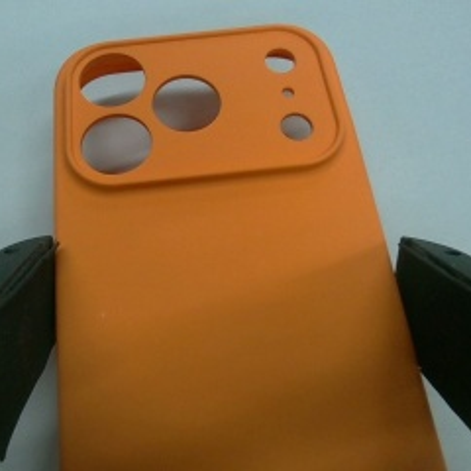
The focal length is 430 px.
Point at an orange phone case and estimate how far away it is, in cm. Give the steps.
Position in the image: (238, 358)
Endpoints: (57, 255), (385, 247)
Size in the image = sqrt((385 - 57)^2 + (255 - 247)^2) = 328 px
Actual size: about 6.6 cm
Depth = focal length * actual size / size in the image = 430 * 6.6 / 328 = 8.7 cm
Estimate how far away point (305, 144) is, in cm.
8.9
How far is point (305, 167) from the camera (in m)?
0.088
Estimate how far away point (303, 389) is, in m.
0.078
